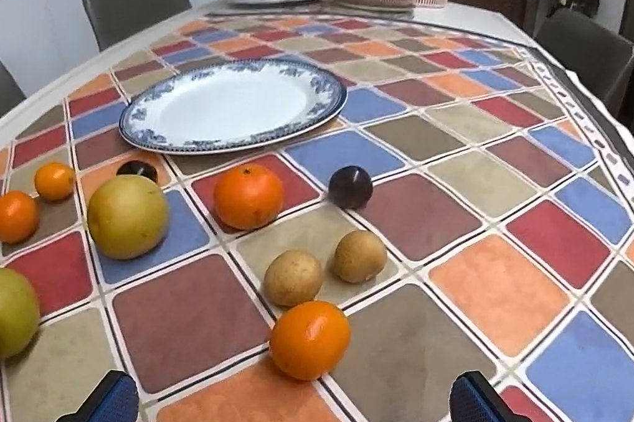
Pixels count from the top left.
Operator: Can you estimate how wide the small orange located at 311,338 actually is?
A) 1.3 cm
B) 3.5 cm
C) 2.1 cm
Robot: B)
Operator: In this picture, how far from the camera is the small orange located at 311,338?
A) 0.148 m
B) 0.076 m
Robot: A)
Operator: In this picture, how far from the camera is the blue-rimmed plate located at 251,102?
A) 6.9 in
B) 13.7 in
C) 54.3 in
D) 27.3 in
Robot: B)
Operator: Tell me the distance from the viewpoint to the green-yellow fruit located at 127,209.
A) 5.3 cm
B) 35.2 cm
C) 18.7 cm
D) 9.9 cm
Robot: C)
